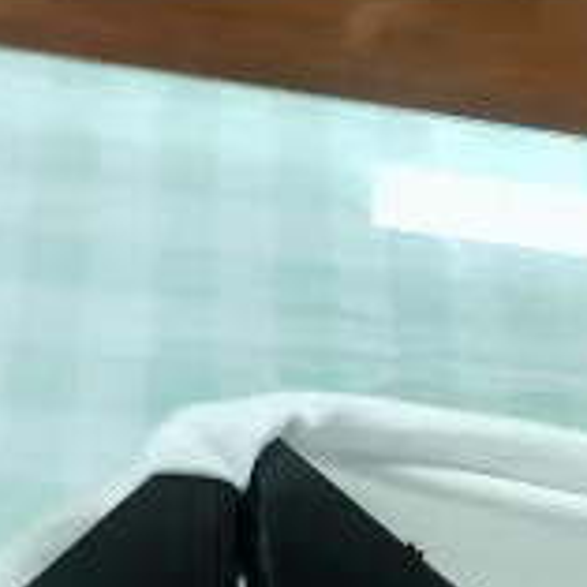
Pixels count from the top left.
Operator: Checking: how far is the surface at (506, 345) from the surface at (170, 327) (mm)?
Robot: ~215 millimeters
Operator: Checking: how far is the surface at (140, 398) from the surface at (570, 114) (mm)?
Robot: ~382 millimeters
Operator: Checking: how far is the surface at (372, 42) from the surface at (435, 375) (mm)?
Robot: ~229 millimeters
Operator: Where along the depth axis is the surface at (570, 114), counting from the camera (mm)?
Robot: Roughly 669 millimeters from the viewpoint.
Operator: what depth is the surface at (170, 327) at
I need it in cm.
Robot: The surface at (170, 327) sits about 53.1 centimeters away.
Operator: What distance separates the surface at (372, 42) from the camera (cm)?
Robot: The camera is 61.2 centimeters from the surface at (372, 42).
